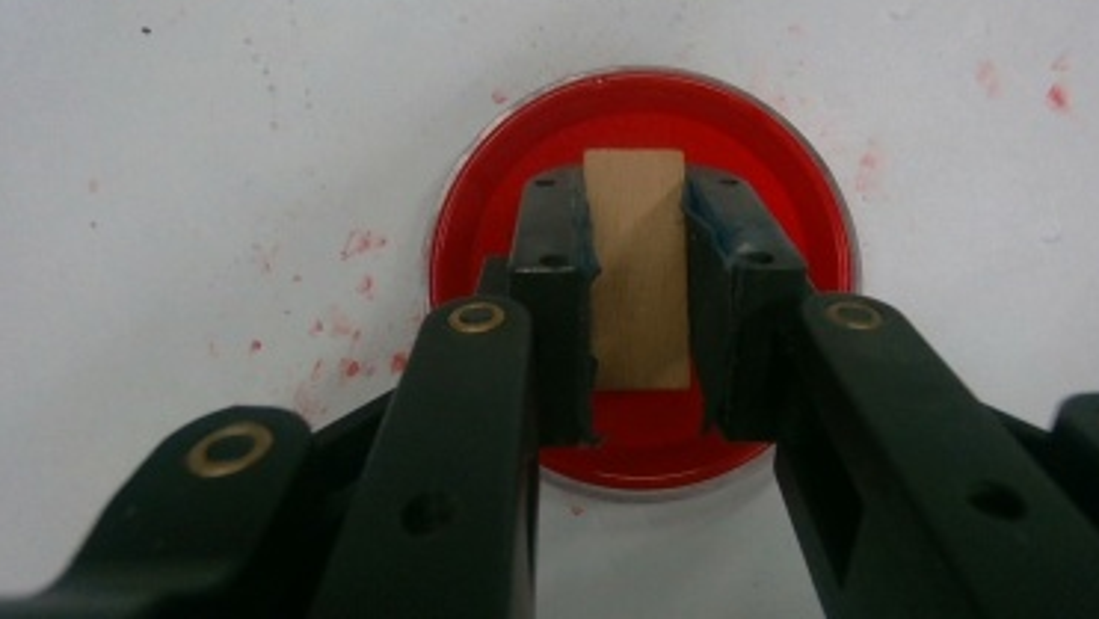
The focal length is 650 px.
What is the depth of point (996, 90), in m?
0.13
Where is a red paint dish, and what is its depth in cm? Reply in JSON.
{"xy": [632, 108], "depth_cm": 12.1}
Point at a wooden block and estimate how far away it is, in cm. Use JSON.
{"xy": [635, 179], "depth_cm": 10.5}
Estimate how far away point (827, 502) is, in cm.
7.4
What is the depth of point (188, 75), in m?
0.14
